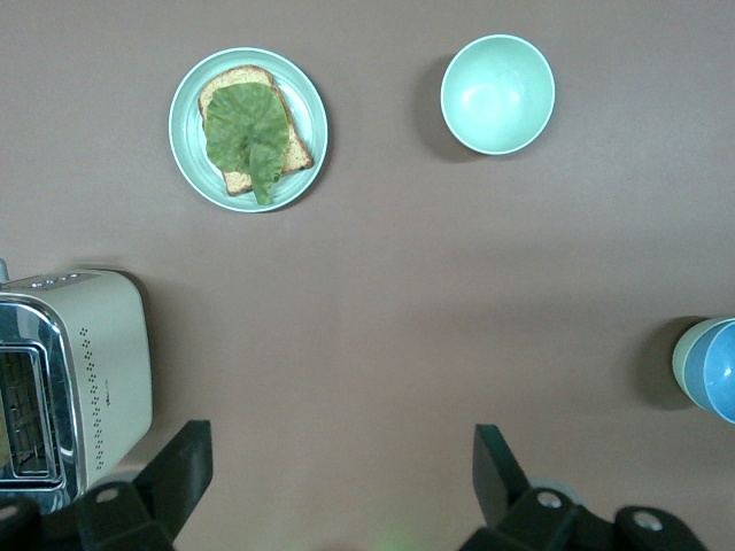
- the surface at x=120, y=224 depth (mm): 597
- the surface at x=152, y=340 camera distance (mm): 627
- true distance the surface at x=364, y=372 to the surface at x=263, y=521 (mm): 290
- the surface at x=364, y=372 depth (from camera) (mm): 638
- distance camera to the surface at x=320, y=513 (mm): 679
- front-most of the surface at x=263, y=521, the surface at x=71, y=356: surface at x=71, y=356
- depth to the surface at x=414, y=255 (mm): 608
